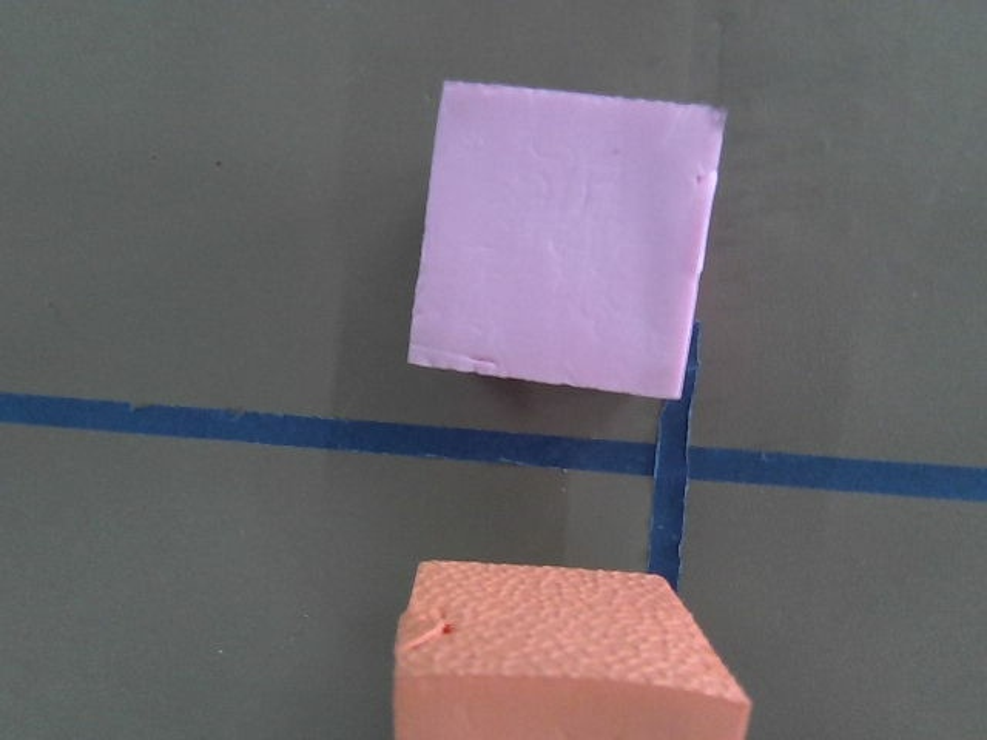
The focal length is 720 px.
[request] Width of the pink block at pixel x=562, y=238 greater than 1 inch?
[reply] Yes.
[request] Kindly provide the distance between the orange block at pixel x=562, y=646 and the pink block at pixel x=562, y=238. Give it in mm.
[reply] Straight line: 76 millimeters.
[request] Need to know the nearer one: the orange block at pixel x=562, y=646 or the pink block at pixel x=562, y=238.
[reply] That would be the orange block.
